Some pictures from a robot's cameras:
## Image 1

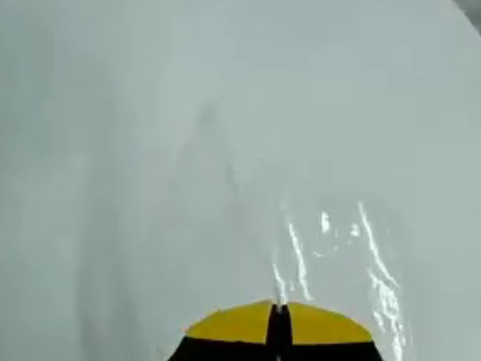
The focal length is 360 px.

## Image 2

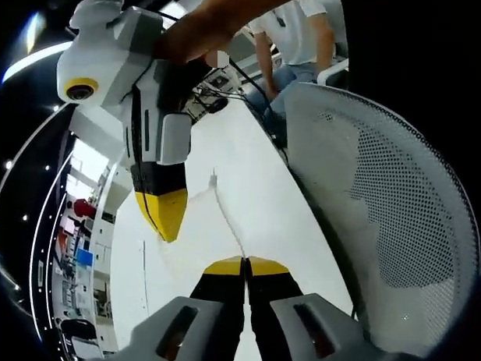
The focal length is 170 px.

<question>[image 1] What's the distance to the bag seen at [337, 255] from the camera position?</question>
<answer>25.0 cm</answer>
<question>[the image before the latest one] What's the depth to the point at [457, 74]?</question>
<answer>58.0 cm</answer>
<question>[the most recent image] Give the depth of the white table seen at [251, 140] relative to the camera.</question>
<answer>42.8 cm</answer>
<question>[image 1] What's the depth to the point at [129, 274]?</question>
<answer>18.4 cm</answer>
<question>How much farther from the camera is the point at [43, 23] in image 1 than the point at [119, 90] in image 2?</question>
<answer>14.8 cm</answer>
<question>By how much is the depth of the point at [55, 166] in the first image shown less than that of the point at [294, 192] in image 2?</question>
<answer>9.8 cm</answer>
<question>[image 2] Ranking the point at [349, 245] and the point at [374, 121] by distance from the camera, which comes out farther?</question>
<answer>the point at [349, 245]</answer>
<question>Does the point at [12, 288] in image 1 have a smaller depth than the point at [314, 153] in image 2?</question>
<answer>yes</answer>
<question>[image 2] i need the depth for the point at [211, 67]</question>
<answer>12.2 cm</answer>
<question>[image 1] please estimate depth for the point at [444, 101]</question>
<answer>47.5 cm</answer>
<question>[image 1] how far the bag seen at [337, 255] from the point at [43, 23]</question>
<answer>28.2 cm</answer>
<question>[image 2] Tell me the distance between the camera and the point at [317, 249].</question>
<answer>22.0 cm</answer>
